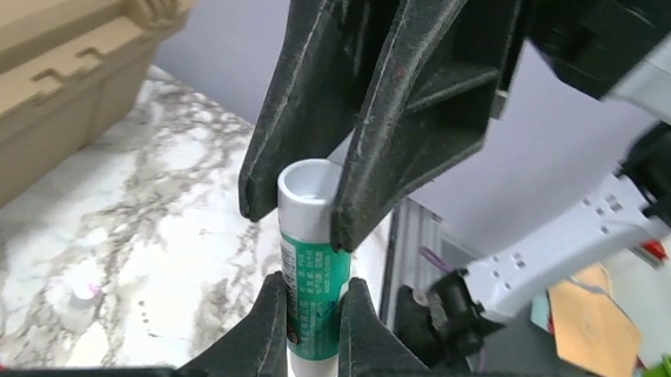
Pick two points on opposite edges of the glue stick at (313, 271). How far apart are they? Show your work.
Real size: about 1.8 cm
Endpoints: (282, 274), (349, 269)
Size in pixels = sqrt((349 - 282)^2 + (274 - 269)^2) = 67 px
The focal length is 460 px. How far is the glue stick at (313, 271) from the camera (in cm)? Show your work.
Distance from the camera = focal length * real size / size in pixels = 460 * 1.8 / 67 = 12.4 cm
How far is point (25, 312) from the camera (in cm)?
40.5
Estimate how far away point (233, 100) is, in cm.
75.5
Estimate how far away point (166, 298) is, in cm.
48.5
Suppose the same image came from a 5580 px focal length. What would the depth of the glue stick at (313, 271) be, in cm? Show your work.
Distance from the camera = focal length * real size / size in pixels = 5580 * 1.8 / 67 = 149.9 cm
